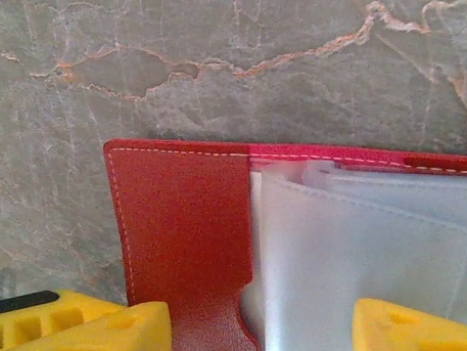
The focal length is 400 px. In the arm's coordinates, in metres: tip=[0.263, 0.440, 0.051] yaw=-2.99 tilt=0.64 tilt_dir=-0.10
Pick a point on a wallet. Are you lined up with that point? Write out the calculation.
Wallet: pixel (261, 240)
Going straight down, the gripper lands at: (297, 282)
Error right in the picture ≈ -0.013 m
Error up in the picture ≈ 0.008 m
Picture right, in the arm's axes = (cos(yaw), sin(yaw)) = (cos(-2.99), sin(-2.99)) = (-0.989, -0.151)
Picture up, in the arm's axes = (-sin(yaw), cos(yaw)) = (0.151, -0.989)
Move = error right · picture right + error up · picture up = -0.013 · (-0.989, -0.151) + 0.008 · (0.151, -0.989) = (0.014, -0.006) m
New position = tip + move = (0.263, 0.440) + (0.014, -0.006) = (0.277, 0.434) m
Distance to move = √(0.014² + (-0.006)²) = 0.015 m
Lined up (within 0.02 m)? 0.015 < 0.02, so yes
